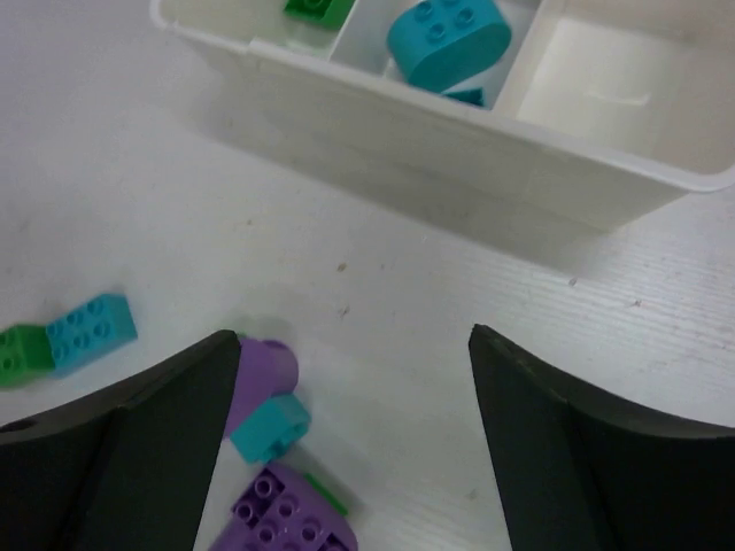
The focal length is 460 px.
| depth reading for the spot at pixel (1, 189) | 34 cm. |
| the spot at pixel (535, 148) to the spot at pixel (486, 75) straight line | 12 cm. |
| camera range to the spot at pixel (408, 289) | 26 cm. |
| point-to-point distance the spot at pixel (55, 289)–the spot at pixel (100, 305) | 6 cm. |
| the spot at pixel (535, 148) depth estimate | 17 cm. |
